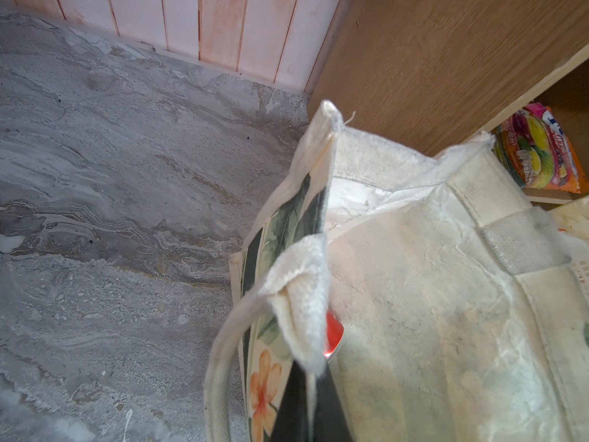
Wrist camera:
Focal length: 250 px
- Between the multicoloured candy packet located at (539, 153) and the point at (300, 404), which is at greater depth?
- the multicoloured candy packet located at (539, 153)
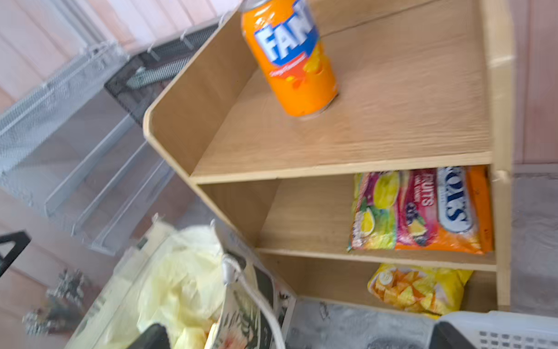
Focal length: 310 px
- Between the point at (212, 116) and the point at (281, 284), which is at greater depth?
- the point at (281, 284)
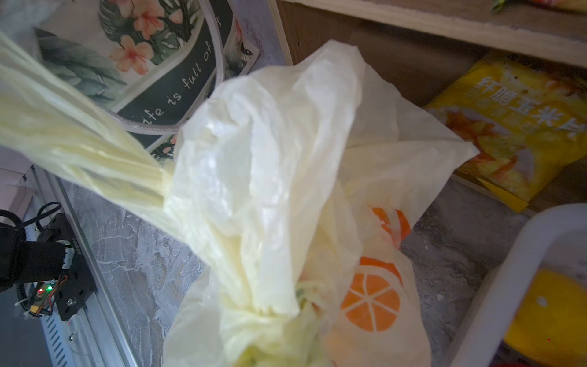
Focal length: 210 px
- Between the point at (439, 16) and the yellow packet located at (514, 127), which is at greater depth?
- the yellow packet located at (514, 127)
